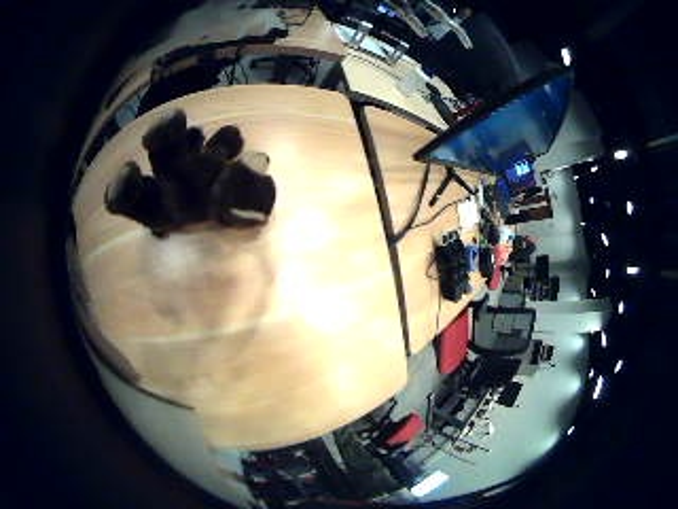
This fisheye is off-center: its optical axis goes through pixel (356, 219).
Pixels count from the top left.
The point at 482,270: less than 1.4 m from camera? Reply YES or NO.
YES

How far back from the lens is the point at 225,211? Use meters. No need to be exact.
0.13 m

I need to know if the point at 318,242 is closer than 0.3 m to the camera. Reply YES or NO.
YES

